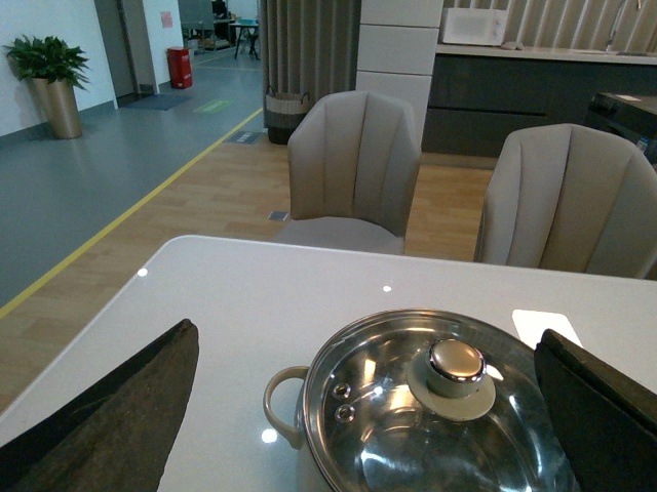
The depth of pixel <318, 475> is 302 millimeters.
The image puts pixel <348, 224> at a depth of 1551 millimeters.
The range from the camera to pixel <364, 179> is 1429 millimeters.
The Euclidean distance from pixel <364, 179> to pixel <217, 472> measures 1143 millimeters.
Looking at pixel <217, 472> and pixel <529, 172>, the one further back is pixel <529, 172>.
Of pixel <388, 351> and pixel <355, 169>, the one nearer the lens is pixel <388, 351>.
